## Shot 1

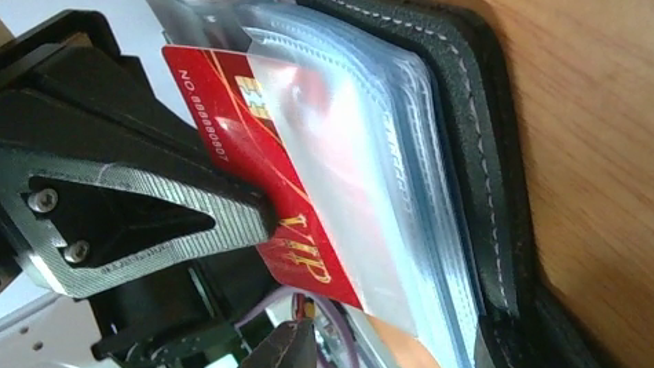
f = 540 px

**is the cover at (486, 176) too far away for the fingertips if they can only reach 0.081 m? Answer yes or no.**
No.

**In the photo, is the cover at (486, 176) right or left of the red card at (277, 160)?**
Right.

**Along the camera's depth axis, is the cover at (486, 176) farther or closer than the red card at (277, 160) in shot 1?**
Closer.

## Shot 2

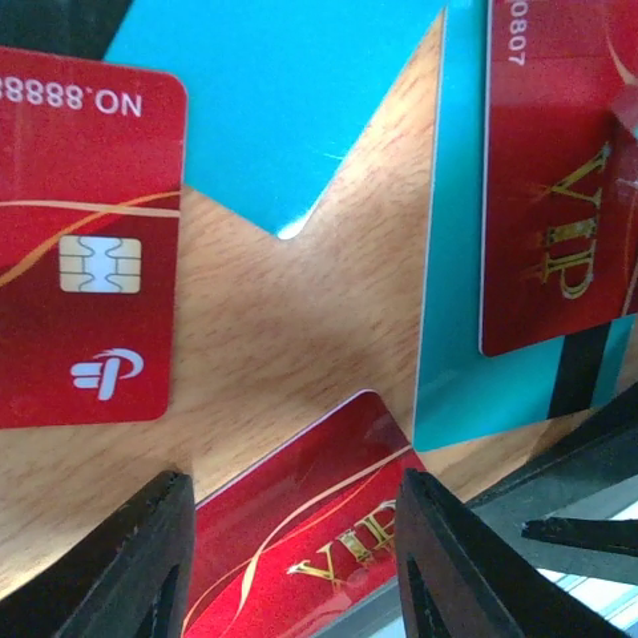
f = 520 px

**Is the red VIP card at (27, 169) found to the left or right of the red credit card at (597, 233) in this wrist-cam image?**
Left.

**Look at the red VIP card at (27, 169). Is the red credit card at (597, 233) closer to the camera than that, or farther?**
Farther.

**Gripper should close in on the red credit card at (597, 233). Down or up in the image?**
Up.

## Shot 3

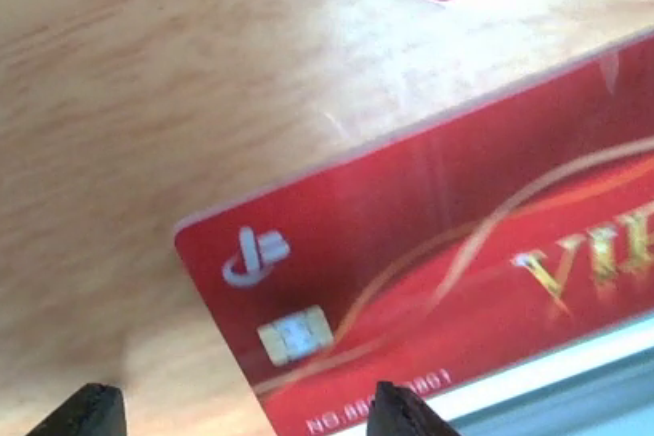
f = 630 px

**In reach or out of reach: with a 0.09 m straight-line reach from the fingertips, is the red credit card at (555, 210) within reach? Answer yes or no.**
Yes.

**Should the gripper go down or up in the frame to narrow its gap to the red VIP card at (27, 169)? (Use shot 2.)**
Up.

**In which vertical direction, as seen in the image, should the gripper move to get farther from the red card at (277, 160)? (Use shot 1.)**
Down.

